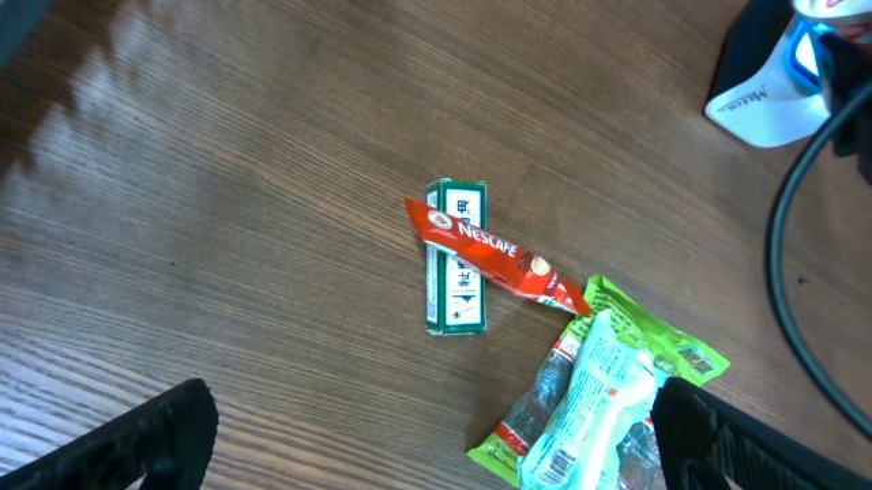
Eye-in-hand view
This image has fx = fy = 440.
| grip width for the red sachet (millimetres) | 26 |
